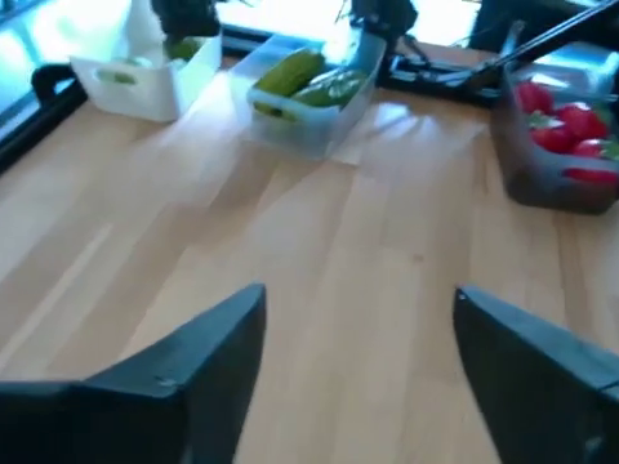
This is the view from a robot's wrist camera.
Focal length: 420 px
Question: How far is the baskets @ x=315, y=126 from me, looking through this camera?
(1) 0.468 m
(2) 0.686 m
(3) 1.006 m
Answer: 1

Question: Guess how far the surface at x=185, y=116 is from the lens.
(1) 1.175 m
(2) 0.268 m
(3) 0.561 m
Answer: 3

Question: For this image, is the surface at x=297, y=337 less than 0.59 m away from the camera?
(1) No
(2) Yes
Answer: 2

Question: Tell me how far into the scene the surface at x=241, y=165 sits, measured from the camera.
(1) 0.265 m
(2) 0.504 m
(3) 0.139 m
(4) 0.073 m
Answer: 2

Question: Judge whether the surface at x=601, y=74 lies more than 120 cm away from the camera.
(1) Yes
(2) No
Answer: 2

